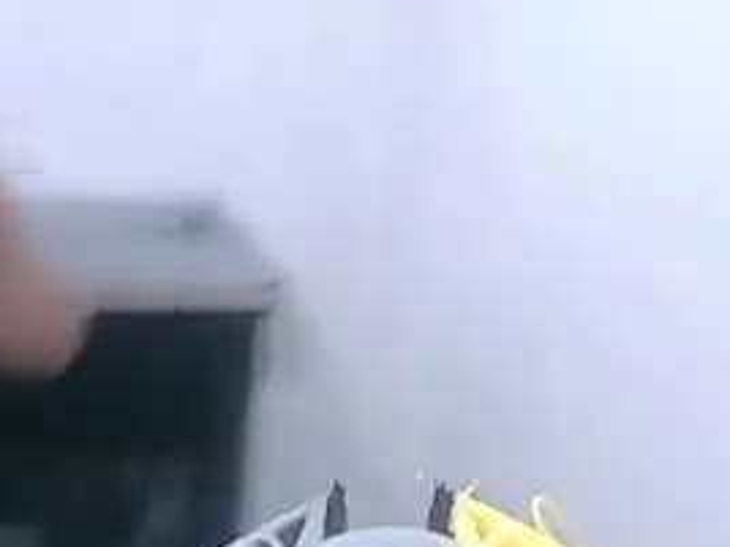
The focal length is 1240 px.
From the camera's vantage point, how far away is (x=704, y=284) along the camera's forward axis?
40.42 inches

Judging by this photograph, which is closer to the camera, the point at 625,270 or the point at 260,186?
the point at 625,270

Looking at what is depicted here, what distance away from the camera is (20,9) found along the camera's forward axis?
1492 mm

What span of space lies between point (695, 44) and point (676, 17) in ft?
0.120

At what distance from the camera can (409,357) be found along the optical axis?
1.585 metres

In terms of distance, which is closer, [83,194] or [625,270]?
[625,270]

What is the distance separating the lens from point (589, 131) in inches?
46.45

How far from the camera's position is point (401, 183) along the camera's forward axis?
1.562 meters

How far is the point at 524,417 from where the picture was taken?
1339 mm

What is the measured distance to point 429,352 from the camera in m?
1.535

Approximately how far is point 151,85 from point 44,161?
0.522 ft

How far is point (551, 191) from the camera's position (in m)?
1.252

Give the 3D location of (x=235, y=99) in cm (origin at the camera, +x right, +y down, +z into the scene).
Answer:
(-15.5, -21.0, 153.3)

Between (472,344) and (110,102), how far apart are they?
1.717ft

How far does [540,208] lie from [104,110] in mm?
569

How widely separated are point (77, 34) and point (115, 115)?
0.334ft

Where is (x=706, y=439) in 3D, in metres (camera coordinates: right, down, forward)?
(0.295, 0.143, 1.043)

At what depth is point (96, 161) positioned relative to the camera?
5.094 ft

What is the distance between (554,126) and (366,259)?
420 millimetres

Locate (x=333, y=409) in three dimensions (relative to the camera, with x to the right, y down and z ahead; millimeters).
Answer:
(-42, 182, 1653)
